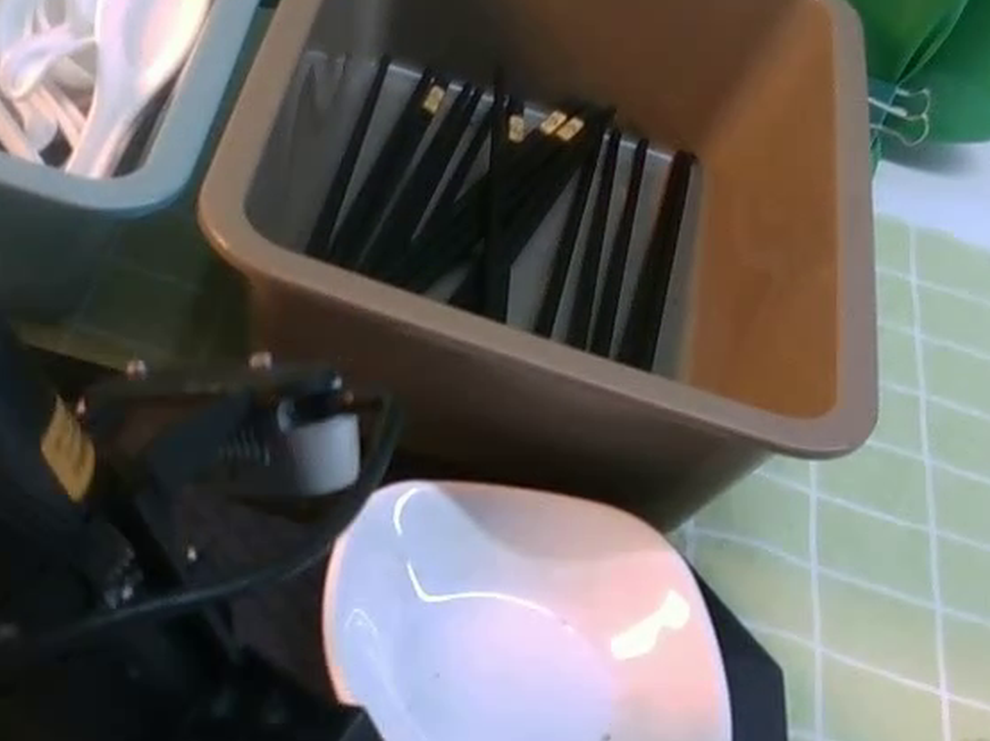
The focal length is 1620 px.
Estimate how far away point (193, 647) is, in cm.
34.8
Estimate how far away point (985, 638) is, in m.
0.59
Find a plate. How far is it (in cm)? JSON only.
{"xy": [519, 631], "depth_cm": 53.0}
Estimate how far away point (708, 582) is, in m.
0.58
